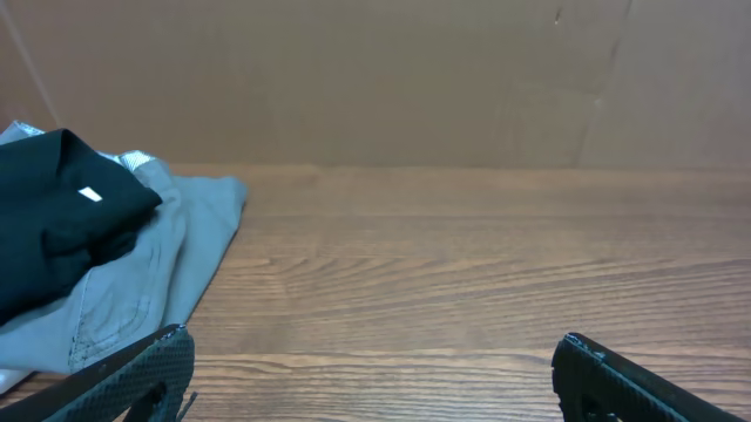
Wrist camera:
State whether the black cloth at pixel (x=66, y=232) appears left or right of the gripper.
left
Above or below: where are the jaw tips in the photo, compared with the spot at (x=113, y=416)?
above
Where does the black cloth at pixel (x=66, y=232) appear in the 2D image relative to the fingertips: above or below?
above
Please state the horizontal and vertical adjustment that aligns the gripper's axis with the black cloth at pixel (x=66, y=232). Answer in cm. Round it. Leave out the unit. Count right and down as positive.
-23, 6
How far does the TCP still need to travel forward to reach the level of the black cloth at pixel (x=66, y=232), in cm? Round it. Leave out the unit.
18
